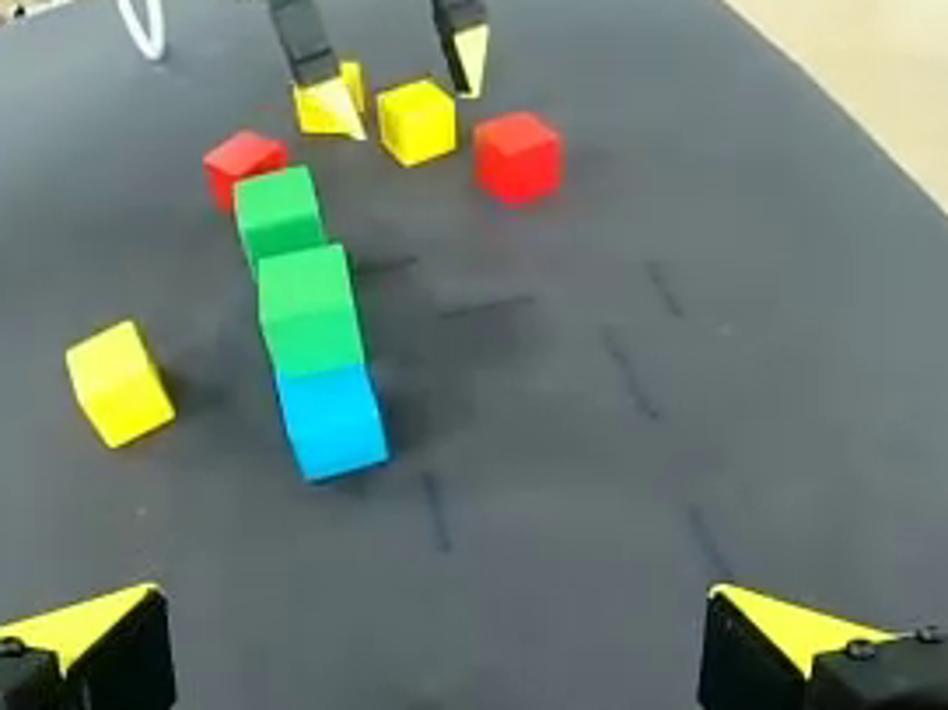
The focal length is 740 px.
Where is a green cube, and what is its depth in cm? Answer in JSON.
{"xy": [313, 330], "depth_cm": 22.7}
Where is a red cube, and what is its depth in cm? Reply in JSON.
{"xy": [250, 152], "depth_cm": 34.2}
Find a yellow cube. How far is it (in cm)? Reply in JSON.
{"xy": [117, 382], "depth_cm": 24.8}
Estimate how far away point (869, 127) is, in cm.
179.7
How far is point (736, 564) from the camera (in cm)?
22.3
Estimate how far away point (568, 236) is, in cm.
33.4
